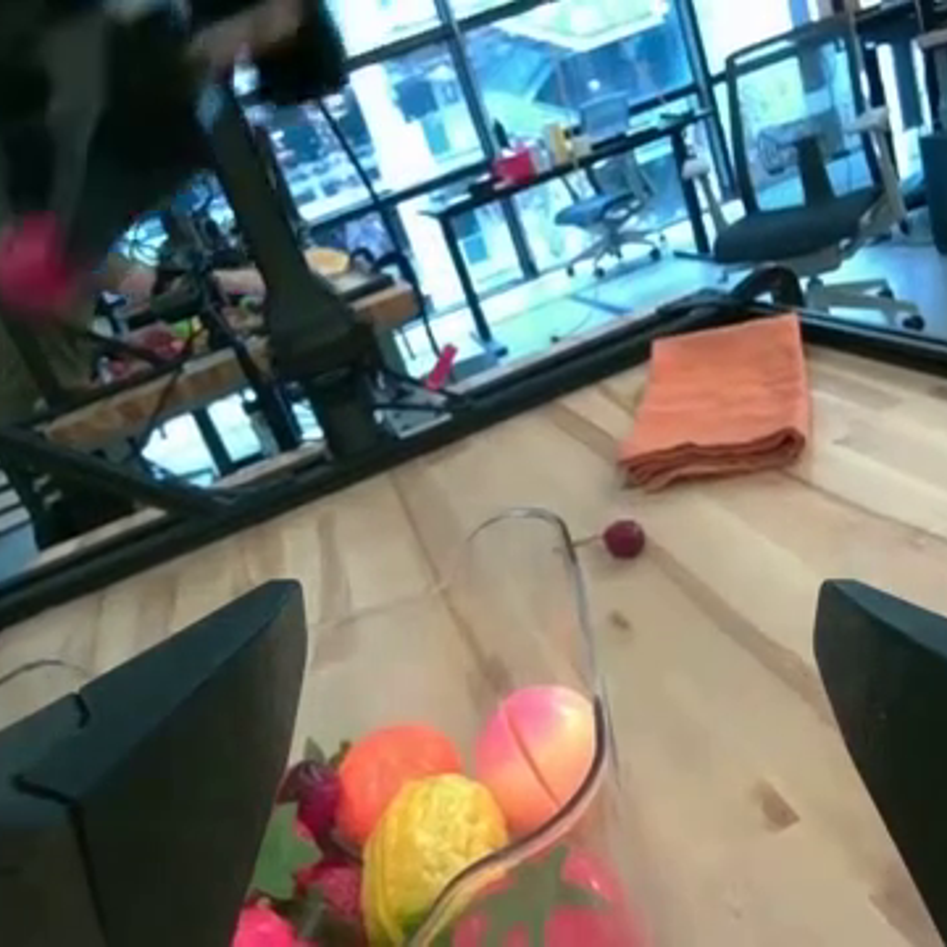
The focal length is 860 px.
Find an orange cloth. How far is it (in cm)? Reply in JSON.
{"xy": [724, 398], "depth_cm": 62.1}
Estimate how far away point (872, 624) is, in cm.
9.5
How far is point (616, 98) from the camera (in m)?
3.952
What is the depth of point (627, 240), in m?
4.071
